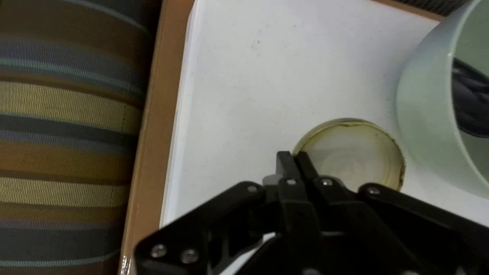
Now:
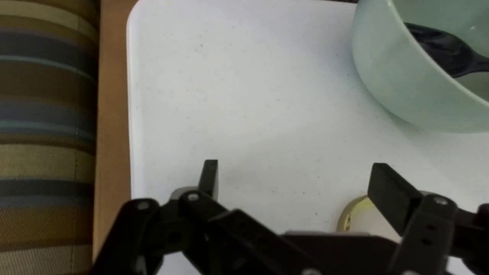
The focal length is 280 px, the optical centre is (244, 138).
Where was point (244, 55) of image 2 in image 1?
[296, 59]
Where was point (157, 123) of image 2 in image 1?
[203, 113]
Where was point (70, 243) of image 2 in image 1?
[111, 184]
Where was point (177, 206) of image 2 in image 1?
on the gripper
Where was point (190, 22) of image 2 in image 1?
[254, 13]
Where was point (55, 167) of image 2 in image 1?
[107, 118]
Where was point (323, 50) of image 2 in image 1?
[373, 68]
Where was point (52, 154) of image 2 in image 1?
[106, 106]
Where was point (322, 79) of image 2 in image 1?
[361, 98]
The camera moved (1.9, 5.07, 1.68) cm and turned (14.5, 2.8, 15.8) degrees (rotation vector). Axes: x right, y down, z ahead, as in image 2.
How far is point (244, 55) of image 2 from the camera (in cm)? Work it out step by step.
Match in image 1: (296, 59)
Lens distortion: small
With the camera's turn undone = (296, 59) rotated by (-14.5, -2.8, -15.8) degrees = (267, 123)
Parallax in y = 123 - 55 = 68 px
Pixels from centre = 123 - 138 = -15 px
Depth = (focal length * move down - pixels from centre * move ahead) / parallax = (280 * 5.07 - (-15) * 1.68) / 68 = (1419.6 - (-25.2)) / 68 = 1444.8 / 68 = 21.2 cm
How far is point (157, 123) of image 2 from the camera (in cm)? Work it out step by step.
Match in image 1: (203, 113)
Lens distortion: small
With the camera's turn undone = (203, 113) rotated by (-14.5, -2.8, -15.8) degrees = (193, 198)
Parallax in y = 198 - 123 = 75 px
Pixels from centre = 198 - 138 = 60 px
Depth = (focal length * move down - pixels from centre * move ahead) / parallax = (280 * 5.07 - 60 * 1.68) / 75 = (1419.6 - 100.8) / 75 = 1318.8 / 75 = 17.6 cm
